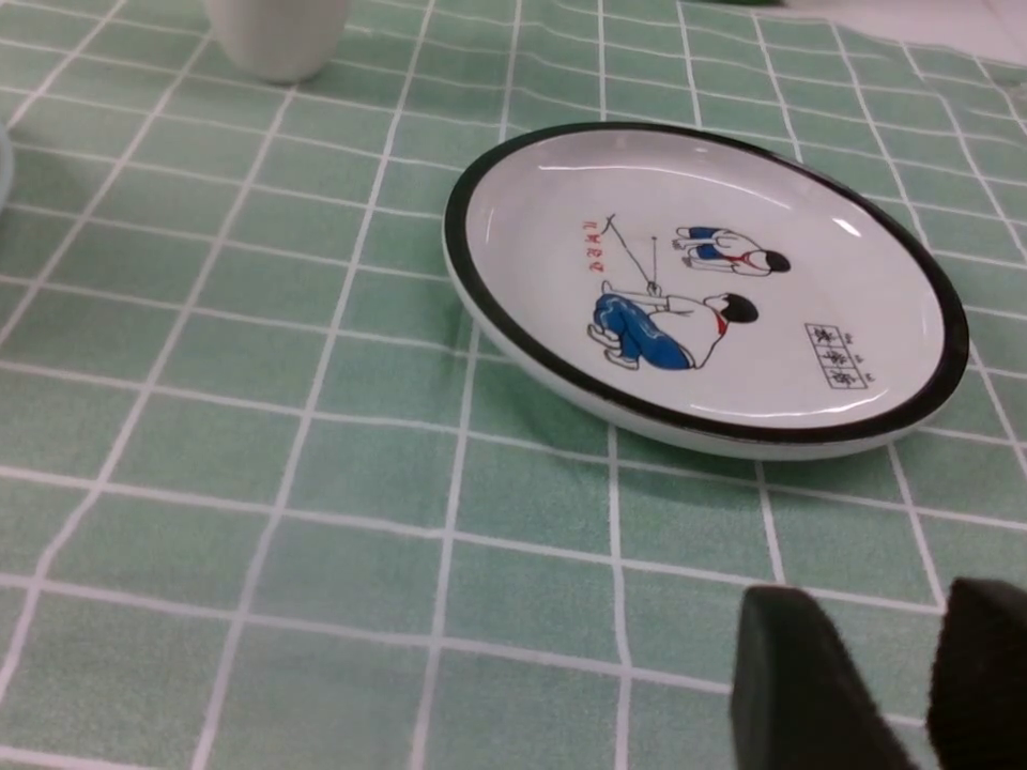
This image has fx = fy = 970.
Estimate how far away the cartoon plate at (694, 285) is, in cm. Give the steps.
True size ≈ 19.4 cm
Opposite edges: (446, 210), (962, 374)
Apparent size = √((962 - 446)² + (374 - 210)²) = 541 px
Depth = focal length × true size / apparent size = 970 × 19.4 / 541 = 34.8 cm
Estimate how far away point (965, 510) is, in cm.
32.7
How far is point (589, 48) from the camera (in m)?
0.549
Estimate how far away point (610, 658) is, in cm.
25.9
